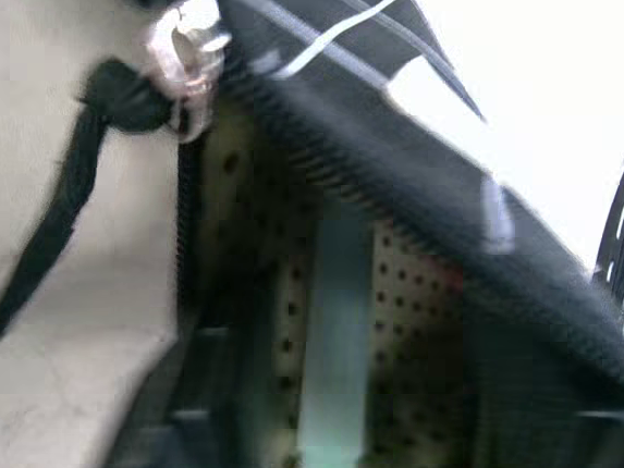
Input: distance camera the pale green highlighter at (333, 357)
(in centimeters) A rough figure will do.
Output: It's 10 centimeters away.
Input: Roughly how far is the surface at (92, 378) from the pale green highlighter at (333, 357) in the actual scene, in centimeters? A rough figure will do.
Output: Roughly 6 centimeters.
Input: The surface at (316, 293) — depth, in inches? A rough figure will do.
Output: Close to 4 inches.
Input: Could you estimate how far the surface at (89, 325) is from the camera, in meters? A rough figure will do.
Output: It's 0.10 meters away.
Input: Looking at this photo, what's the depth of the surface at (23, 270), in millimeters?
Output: I'd say 94 millimeters.
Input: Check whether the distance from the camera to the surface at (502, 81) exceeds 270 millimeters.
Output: No
